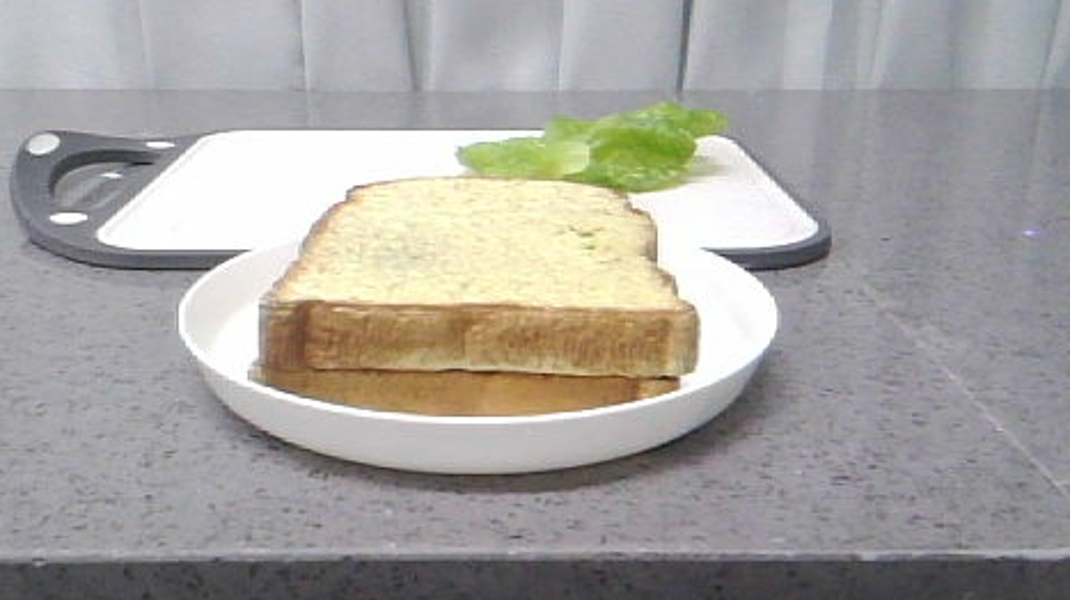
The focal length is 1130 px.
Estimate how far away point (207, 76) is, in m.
0.842
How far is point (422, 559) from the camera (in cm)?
26.1
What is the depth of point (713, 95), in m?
0.844
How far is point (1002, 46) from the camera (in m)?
0.860
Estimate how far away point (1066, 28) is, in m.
0.828
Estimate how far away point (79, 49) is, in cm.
85.2
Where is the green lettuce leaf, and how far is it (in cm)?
(631, 150), 54.5 cm
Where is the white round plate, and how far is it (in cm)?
(227, 308), 37.8 cm
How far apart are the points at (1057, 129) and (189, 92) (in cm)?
65.5
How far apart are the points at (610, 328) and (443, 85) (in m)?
0.602
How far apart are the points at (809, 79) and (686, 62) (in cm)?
9.8
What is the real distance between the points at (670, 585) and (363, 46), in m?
0.657
